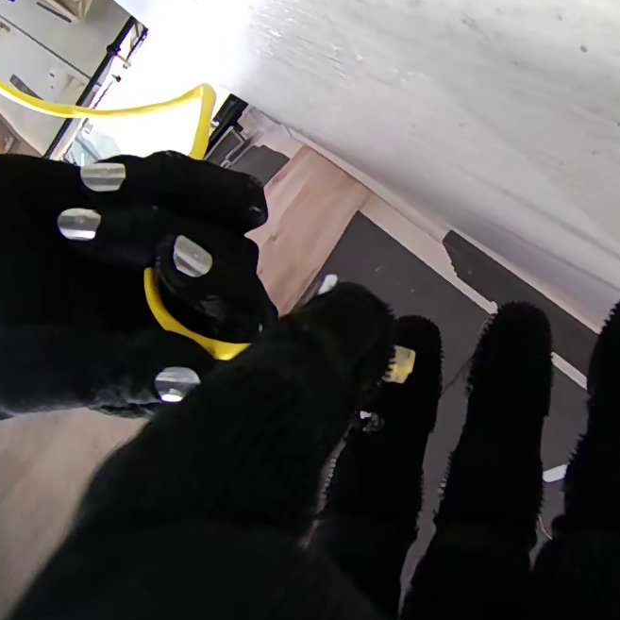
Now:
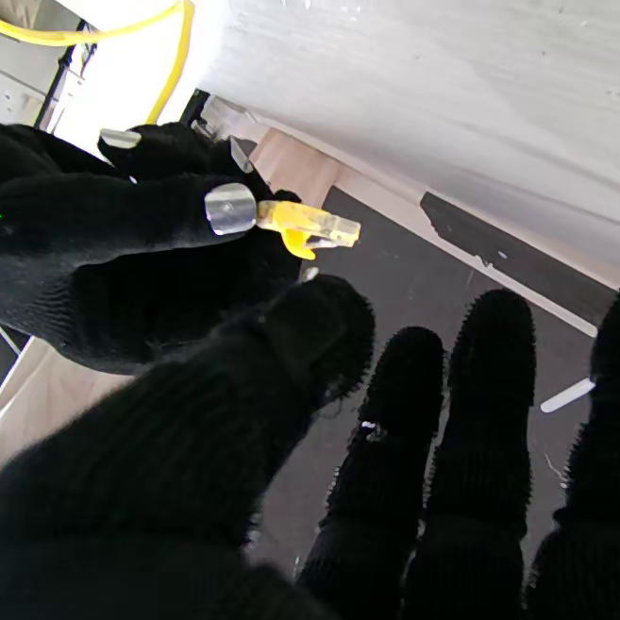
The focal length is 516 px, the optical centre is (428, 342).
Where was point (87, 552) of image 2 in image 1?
on the gripper
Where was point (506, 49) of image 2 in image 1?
[555, 139]
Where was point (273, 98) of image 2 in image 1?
[310, 123]
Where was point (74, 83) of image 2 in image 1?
[119, 67]
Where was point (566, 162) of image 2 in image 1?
[600, 243]
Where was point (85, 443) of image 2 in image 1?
on the gripper
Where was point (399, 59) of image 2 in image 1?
[443, 122]
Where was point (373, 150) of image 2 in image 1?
[403, 187]
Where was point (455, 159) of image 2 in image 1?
[485, 213]
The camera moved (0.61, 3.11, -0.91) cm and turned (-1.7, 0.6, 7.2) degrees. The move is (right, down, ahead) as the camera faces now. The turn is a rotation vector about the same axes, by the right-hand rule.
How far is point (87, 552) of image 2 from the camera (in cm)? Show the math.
Same point in image 1: it moves with the camera, so can't triangulate
Depth by eye ≈ 5.2 cm
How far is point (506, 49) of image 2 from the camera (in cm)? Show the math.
Same point in image 1: (555, 139)
Lens distortion: small
Without the rotation = (555, 139) rotated by (1.7, -0.6, -7.2) degrees = (523, 107)
Shift in y = 107 - 49 = 58 px
Pixels from centre = 107 - 342 = -235 px
Depth = (focal length · move down - pixels from centre · move ahead) / shift = (516 · 3.11 - (-235) · (-0.91)) / 58 = (1604.76 - 213.85) / 58 = 1390.91 / 58 = 24.0 cm
